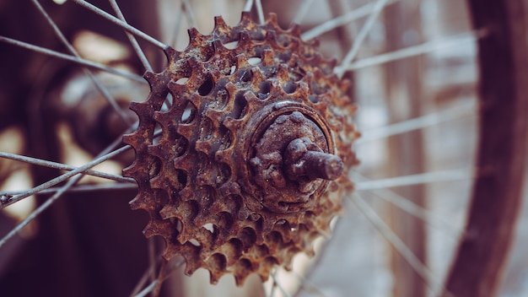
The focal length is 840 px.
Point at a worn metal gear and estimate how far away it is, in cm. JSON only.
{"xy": [242, 149], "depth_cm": 34.0}
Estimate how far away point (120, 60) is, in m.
0.50
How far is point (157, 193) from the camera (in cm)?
34.7
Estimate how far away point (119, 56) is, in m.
0.50
